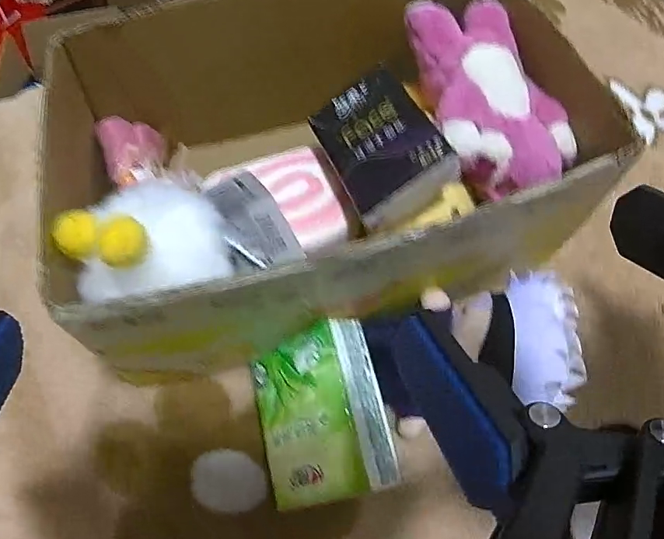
How far does the point at (x=541, y=483) lie from the point of view of this shot? 6.5 centimetres
From where this photo was taken, how far away is the point at (x=414, y=47)? 22.8 centimetres
Depth estimate for the point at (x=140, y=345), please. 16.0 centimetres
I want to know how far the point at (x=140, y=345) is from the point at (x=587, y=415). 23.5 centimetres
Find the depth of the point at (x=168, y=78). 22.4 centimetres
